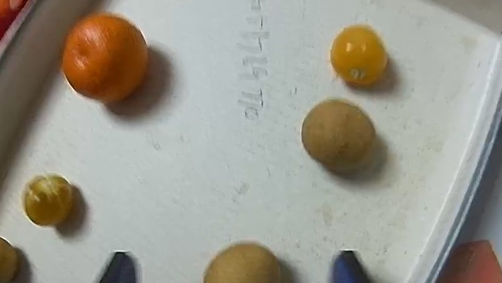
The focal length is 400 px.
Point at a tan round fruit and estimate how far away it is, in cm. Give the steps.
Location: (243, 274)
Endpoints: (203, 279), (281, 279)
Size in the image = 281 - 203 = 78 px
True size: about 2.5 cm
Distance = focal length * true size / size in the image = 400 * 2.5 / 78 = 12.8 cm
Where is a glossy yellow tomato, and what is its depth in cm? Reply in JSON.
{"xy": [358, 52], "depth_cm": 13.3}
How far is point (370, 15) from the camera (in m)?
0.15
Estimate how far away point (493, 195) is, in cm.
12.7
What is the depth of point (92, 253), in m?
0.17
